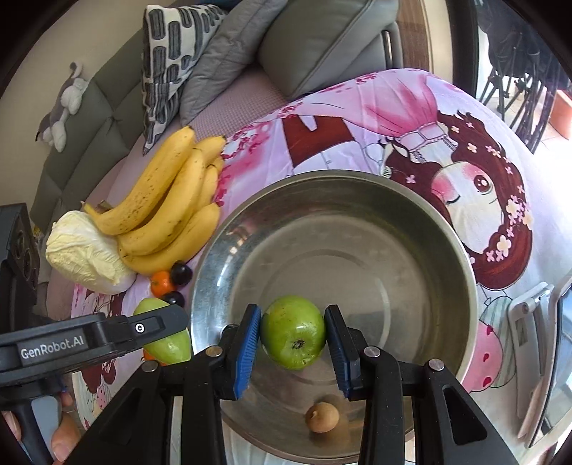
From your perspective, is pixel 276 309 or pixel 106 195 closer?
pixel 276 309

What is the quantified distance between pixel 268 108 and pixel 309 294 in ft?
1.101

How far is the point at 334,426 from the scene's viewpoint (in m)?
0.121

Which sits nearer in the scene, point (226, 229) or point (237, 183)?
point (226, 229)

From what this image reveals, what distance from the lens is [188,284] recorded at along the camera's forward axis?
0.240 m

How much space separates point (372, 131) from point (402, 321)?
20.4 centimetres

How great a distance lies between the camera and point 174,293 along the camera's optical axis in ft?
0.739

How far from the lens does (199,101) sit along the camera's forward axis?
1.221 ft

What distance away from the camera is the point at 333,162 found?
0.720 ft

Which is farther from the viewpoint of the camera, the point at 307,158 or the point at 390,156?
the point at 307,158

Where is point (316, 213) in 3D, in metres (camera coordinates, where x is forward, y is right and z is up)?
(0.198, 0.025, 0.036)

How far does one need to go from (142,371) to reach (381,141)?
269mm

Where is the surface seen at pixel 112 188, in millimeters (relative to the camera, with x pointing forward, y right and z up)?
(560, -622, 224)

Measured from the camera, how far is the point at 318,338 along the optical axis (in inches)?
3.96

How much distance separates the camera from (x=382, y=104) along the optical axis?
0.220m

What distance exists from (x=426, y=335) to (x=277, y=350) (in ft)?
0.364

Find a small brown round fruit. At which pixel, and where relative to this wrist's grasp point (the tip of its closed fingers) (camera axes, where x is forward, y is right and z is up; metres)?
(321,417), offset (-0.006, 0.022, -0.082)

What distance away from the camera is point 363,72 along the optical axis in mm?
279
